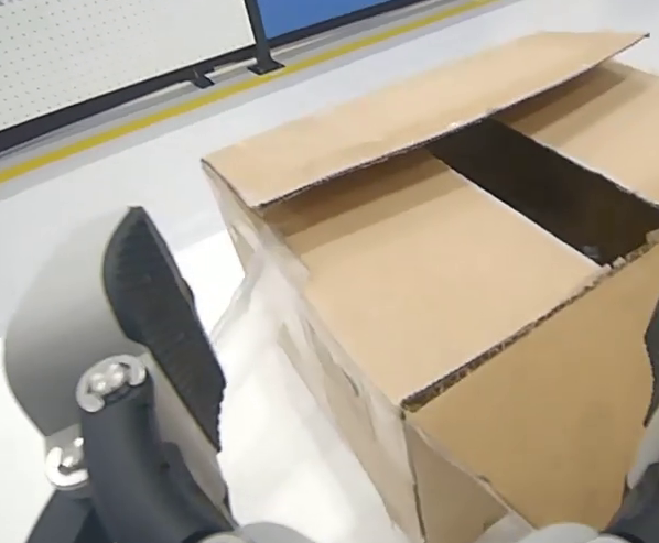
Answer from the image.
Prompt: Looking at this photo, is the surface at [424, 525] or the surface at [382, 47] farther from where the picture was taken? Reply in plain English.
Response: Of the two, the surface at [424, 525] and the surface at [382, 47], the farther is the surface at [382, 47].

Prompt: What distance is the box at [403, 237] from the camera at? Reply in plain English.
Response: The z-distance from the camera to the box at [403, 237] is 0.25 m.

Prompt: In this photo, does the surface at [63, 150] lie less than 4 m from the point the shot was taken from? (yes/no)
Response: yes

Prompt: What depth would a depth sensor at the camera report for the surface at [637, 441]? Reply in plain English.
Response: As far as I can tell, the surface at [637, 441] is 0.16 m from the camera.

Prompt: How far does the camera sit from the surface at [93, 12]? Reply in plain English.
Response: From the lens, the surface at [93, 12] is about 2.11 m away.

Prompt: Which one is more in the foreground, the surface at [323, 2] or the surface at [82, 152]? Reply in plain English.
Response: The surface at [323, 2] and the surface at [82, 152] differ in depth, and the closer of them is the surface at [82, 152].

